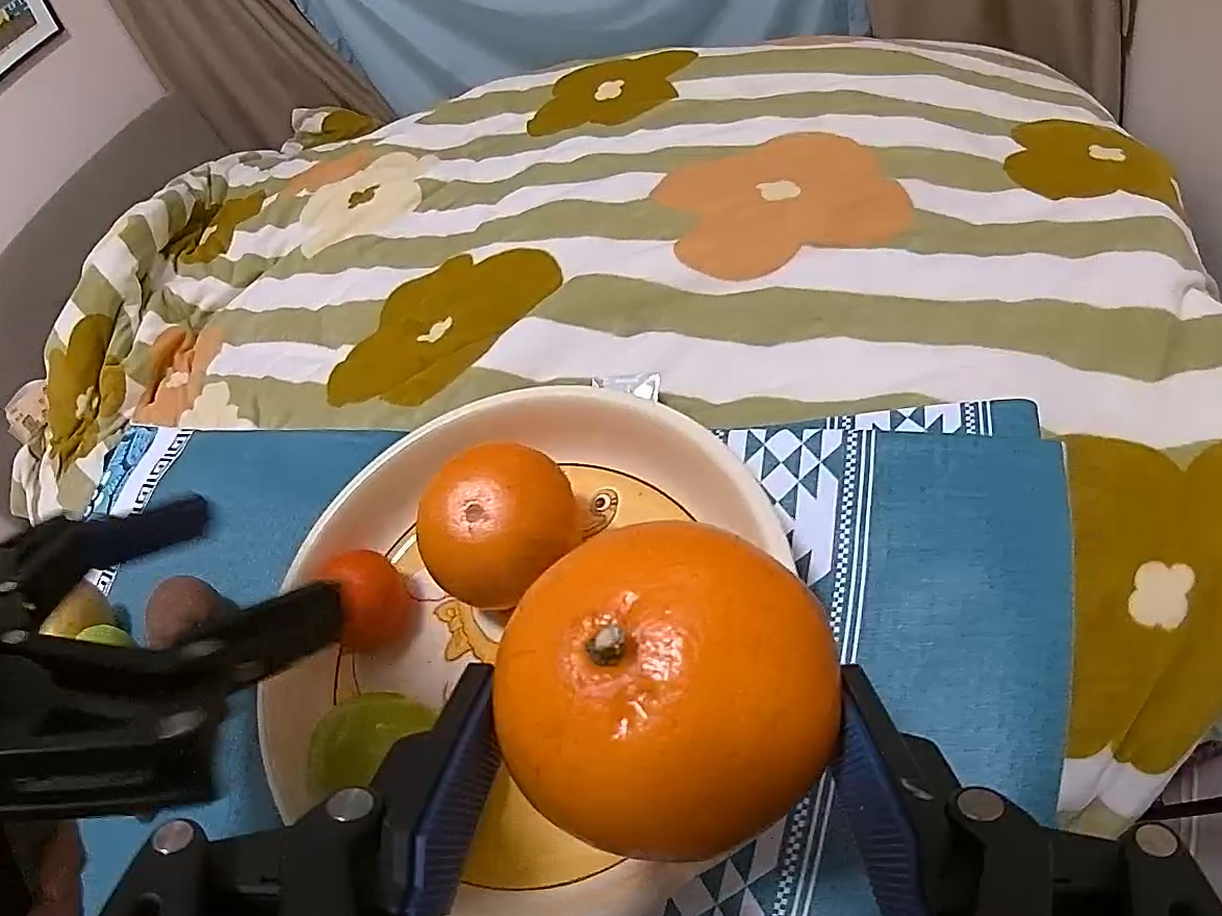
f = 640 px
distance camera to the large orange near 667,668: 87 mm
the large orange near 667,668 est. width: 55 mm
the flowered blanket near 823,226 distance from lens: 589 mm
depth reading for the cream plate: 172 mm
